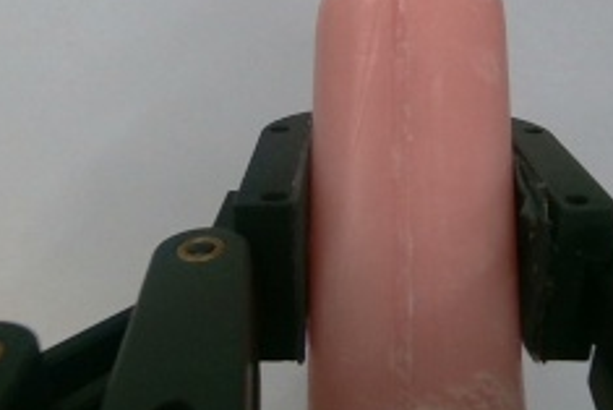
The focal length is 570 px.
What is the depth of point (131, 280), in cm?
19.0
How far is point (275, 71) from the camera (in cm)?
21.7
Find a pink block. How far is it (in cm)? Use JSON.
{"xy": [413, 351], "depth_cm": 7.3}
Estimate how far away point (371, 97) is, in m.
0.079
